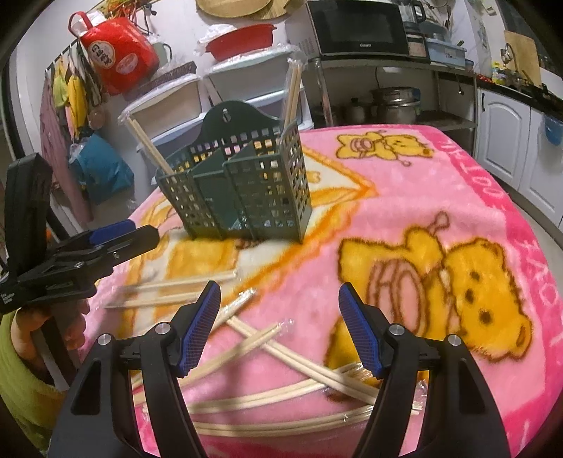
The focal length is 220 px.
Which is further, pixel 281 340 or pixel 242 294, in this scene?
pixel 242 294

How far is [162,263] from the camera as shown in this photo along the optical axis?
28.1 centimetres

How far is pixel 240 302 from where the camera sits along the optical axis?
190 mm

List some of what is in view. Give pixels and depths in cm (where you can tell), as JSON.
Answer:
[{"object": "green sleeve", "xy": [22, 392]}, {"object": "dark green slotted utensil holder", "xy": [243, 190], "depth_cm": 22.1}, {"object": "pink cartoon-bear blanket", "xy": [440, 218], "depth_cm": 19.9}]

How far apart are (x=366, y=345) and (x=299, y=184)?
0.613 ft

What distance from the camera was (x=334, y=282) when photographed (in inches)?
7.59

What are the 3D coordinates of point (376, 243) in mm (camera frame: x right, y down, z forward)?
(103, 13, 212)

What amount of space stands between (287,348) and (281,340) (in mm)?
13

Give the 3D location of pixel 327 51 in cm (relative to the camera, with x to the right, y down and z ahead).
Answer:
(18.0, -67.1, 58.2)

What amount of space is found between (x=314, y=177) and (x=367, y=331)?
0.30 meters

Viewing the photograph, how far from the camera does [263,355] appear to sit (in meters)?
0.15

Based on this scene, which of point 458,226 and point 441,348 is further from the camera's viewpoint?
point 458,226

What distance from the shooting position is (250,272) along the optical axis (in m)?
0.23

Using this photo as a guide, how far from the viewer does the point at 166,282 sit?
24.8 centimetres

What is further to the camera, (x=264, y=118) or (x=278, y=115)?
(x=278, y=115)

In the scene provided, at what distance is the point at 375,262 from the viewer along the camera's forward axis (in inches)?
7.67

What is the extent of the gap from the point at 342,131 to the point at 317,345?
526mm

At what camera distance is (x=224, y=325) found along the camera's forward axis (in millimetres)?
185
